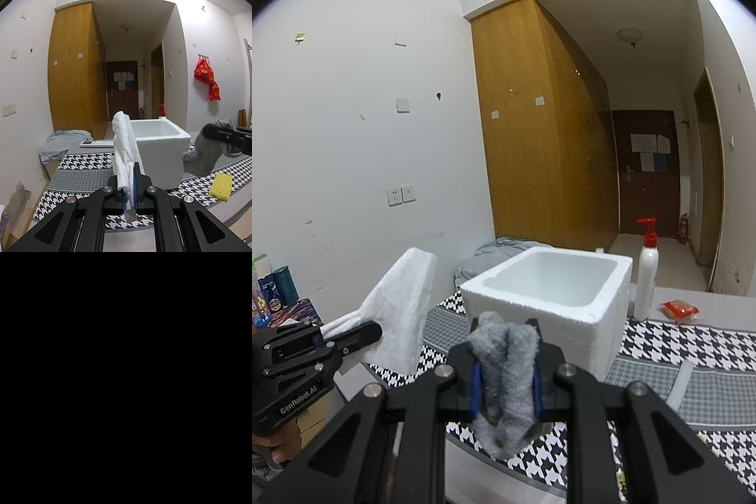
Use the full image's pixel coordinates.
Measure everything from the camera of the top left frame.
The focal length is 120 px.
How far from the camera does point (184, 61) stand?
1.33 meters

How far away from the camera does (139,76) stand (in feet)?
12.26

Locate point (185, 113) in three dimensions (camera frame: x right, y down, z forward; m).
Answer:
(0.815, -0.181, 1.502)

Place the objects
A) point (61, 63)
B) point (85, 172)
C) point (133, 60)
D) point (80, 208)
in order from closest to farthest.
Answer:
point (80, 208)
point (85, 172)
point (61, 63)
point (133, 60)

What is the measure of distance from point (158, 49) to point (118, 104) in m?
2.27

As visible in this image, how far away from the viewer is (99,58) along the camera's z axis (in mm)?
2270

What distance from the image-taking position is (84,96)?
140.2 cm

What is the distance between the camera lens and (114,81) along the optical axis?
3.74 m

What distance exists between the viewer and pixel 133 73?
3.71 metres

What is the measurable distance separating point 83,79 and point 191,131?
5.292 ft

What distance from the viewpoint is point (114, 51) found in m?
3.44

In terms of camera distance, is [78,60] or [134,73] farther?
[134,73]

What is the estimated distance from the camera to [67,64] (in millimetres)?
1257

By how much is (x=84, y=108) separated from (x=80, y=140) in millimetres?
419

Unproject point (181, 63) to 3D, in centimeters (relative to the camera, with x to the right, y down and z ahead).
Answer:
(77.3, -91.1, 140.4)

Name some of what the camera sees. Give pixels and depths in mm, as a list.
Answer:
- foam box (164, 153): 248 mm
- houndstooth cloth (81, 165): 430 mm
- white paper towel (123, 143): 120 mm
- yellow sponge (220, 187): 231 mm

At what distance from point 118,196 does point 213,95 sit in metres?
1.81

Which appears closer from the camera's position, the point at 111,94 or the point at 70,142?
the point at 70,142
